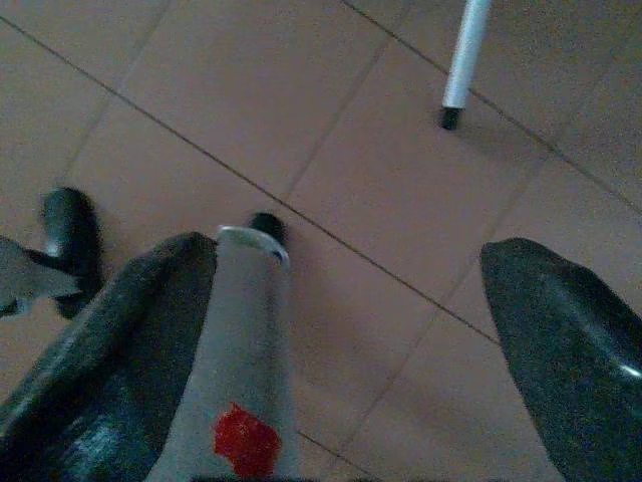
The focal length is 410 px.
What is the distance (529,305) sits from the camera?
78 mm

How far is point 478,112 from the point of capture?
2.011ft

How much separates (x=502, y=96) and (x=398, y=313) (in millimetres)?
371

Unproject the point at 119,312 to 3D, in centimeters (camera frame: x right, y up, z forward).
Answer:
(-3.2, -1.3, 6.3)

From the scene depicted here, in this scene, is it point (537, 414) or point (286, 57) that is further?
point (286, 57)

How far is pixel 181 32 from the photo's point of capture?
0.591 metres

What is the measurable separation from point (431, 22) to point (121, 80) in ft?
1.531

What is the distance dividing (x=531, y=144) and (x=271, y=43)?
16.72 inches

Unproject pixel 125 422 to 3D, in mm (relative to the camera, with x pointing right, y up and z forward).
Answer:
(-30, -29, 61)

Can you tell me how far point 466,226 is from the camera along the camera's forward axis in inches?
24.91

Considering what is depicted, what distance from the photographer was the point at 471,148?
61.8 cm

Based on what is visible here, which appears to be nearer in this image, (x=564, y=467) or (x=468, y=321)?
(x=564, y=467)

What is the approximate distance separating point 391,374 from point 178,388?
2.080 feet

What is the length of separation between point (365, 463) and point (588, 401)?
70.9cm

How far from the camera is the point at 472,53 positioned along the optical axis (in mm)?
558

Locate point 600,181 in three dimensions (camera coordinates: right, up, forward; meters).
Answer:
(0.445, 0.082, 0.639)

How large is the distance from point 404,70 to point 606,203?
387 millimetres

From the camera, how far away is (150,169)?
60.7 centimetres

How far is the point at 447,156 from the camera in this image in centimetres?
61.8

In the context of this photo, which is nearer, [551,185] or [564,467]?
[564,467]

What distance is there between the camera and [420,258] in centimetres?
63.4
